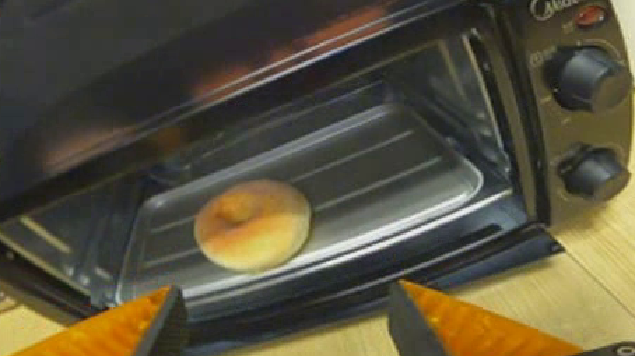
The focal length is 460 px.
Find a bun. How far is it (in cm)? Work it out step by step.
Position in the image: (251, 225)
Edges: (198, 247), (310, 207)
Apparent size = √((310 - 198)² + (247 - 207)²) = 119 px
Actual size ≈ 7.0 cm
Depth = focal length × actual size / apparent size = 460 × 7.0 / 119 = 27.1 cm
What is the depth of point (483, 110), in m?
0.199
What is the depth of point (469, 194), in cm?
21.5
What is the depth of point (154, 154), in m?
0.198
